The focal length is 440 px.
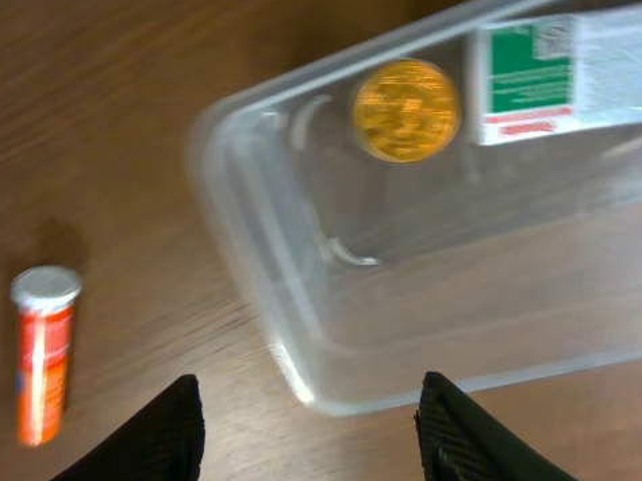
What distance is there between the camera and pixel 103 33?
223 millimetres

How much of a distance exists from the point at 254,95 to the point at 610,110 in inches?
6.50

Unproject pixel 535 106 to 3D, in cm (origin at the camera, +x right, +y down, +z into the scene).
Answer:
(9.2, -5.8, 18.9)

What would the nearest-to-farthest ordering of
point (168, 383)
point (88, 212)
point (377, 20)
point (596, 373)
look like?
1. point (377, 20)
2. point (88, 212)
3. point (596, 373)
4. point (168, 383)

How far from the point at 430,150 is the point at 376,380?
0.180 m

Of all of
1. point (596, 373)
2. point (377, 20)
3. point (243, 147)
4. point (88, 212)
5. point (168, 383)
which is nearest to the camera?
point (377, 20)

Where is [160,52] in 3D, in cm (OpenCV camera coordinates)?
(-8.3, -9.7, 22.5)

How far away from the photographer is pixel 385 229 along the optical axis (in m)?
0.254

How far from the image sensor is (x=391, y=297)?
272mm

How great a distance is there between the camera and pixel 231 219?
0.849 feet

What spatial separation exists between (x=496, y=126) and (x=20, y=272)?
298 millimetres

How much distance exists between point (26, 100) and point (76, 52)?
0.140ft

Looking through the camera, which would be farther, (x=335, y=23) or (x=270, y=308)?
(x=270, y=308)

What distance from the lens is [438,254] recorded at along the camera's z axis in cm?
25.9

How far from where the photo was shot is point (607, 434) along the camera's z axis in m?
0.305

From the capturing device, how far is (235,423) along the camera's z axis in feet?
1.061

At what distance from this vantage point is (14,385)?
12.77 inches

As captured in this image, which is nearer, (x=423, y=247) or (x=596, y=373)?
(x=423, y=247)

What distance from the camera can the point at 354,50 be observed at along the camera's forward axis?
0.714 ft

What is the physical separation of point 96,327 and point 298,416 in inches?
6.07

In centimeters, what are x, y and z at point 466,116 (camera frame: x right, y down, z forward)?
(7.5, -6.4, 22.6)

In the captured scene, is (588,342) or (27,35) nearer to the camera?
(27,35)

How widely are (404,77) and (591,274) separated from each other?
175mm
